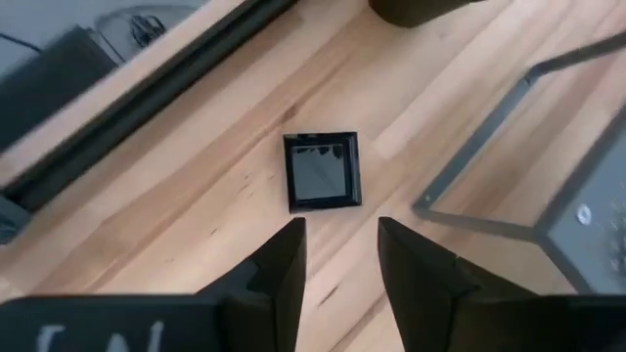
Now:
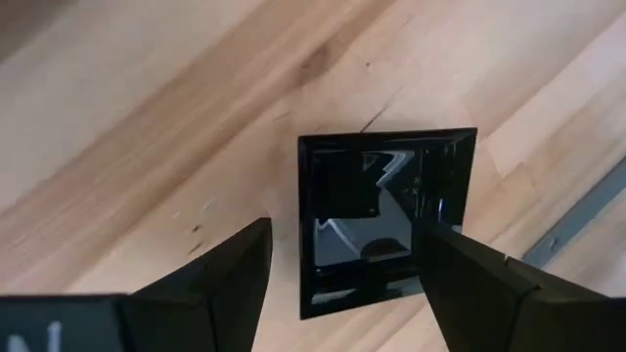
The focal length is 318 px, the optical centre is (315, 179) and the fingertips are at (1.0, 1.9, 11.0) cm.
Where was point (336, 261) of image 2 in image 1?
[308, 197]
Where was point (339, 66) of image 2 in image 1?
[301, 112]
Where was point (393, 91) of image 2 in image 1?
[326, 118]
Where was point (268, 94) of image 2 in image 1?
[271, 126]
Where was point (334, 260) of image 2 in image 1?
[307, 197]
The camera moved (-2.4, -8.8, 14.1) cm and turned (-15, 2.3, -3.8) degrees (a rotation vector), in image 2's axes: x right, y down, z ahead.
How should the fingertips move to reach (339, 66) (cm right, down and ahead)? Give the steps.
Same point in image 1: (301, 112)
Lens distortion: small
Corrected for the turn = (301, 112) rotated by (15, -2.3, 3.8) degrees = (294, 16)
Parallax in y = 16 - 66 = -50 px
Pixels from centre = 16 - 179 = -163 px
Depth = (focal length * move down - pixels from centre * move ahead) / parallax = (318 * (-8.8) - (-163) * 14.1) / (-50) = (-2798.4 - (-2298.3)) / (-50) = -500.1 / (-50) = 10.0 cm
Right of the camera = (x - centre x) * depth / focal length = (339 - 315) * 10.0 / 318 = 0.8 cm
Down from the camera = (y - centre y) * depth / focal length = (66 - 179) * 10.0 / 318 = -3.6 cm
Offset = (right, down, depth) - fingertips = (0.8, -3.6, 10.0) - (1.0, 1.9, 11.0) = (-0.2, -5.5, -1.0) cm
If I closed now, would that point be between the fingertips? no
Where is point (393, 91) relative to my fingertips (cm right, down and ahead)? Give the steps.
Same point in image 1: (326, 118)
Lens distortion: small
Corrected for the turn = (326, 118) rotated by (15, -2.3, 3.8) degrees = (321, 26)
Parallax in x = 321 - 393 = -72 px
Pixels from centre = 321 - 315 = 6 px
Depth = (focal length * move right - pixels from centre * move ahead) / parallax = (318 * (-2.4) - 6 * 14.1) / (-72) = (-763.2 - 84.6) / (-72) = -847.8 / (-72) = 11.8 cm
Right of the camera = (x - centre x) * depth / focal length = (393 - 315) * 11.8 / 318 = 2.9 cm
Down from the camera = (y - centre y) * depth / focal length = (91 - 179) * 11.8 / 318 = -3.3 cm
Offset = (right, down, depth) - fingertips = (2.9, -3.3, 11.8) - (1.0, 1.9, 11.0) = (1.9, -5.2, 0.8) cm
If I closed now, would that point be between the fingertips? no
